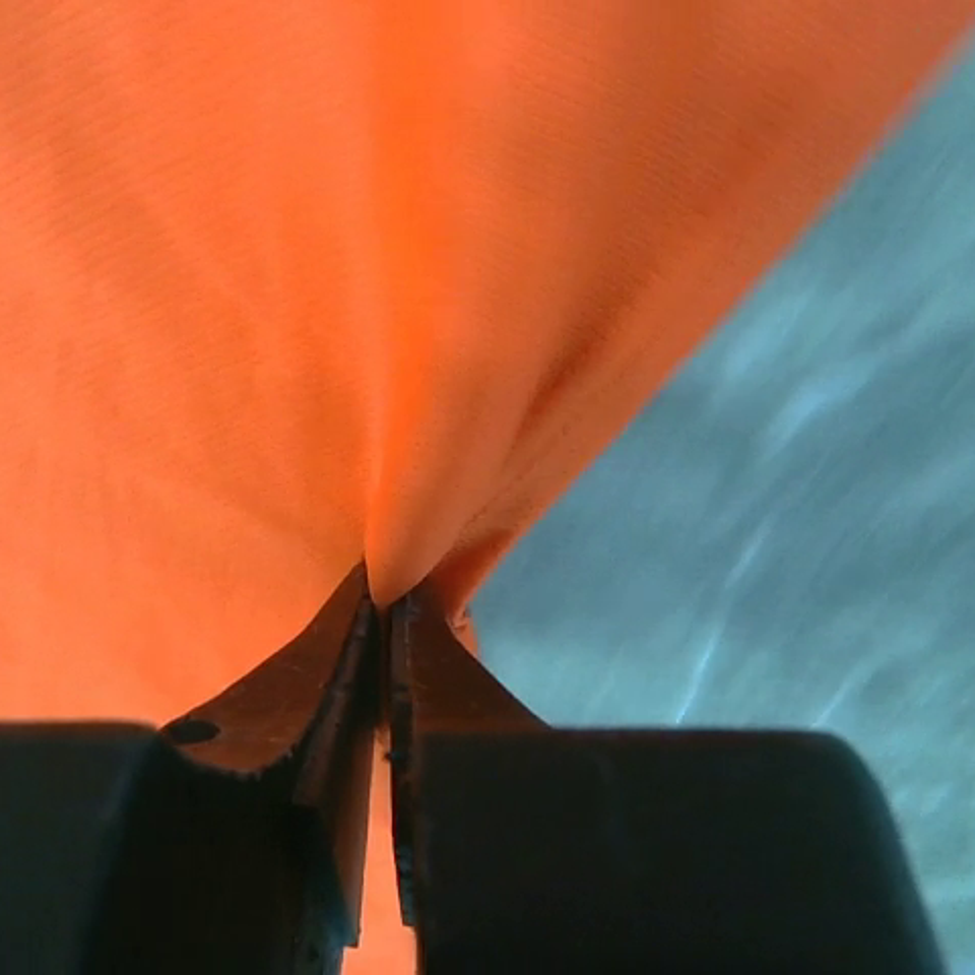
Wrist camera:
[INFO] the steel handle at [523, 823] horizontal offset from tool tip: Can't see any steel handle
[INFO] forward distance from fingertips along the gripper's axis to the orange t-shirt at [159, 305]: 14 mm
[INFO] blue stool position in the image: Can't see any blue stool
